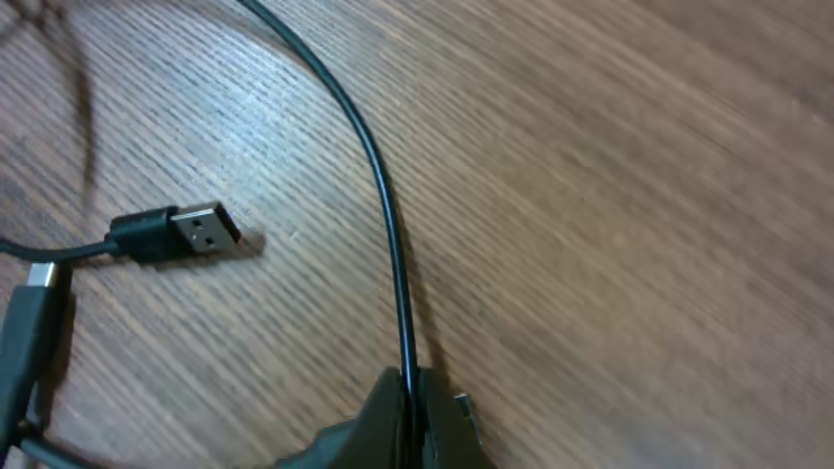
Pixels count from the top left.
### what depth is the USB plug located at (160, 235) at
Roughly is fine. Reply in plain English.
Measured from the camera, the USB plug located at (160, 235) is 11 cm away.

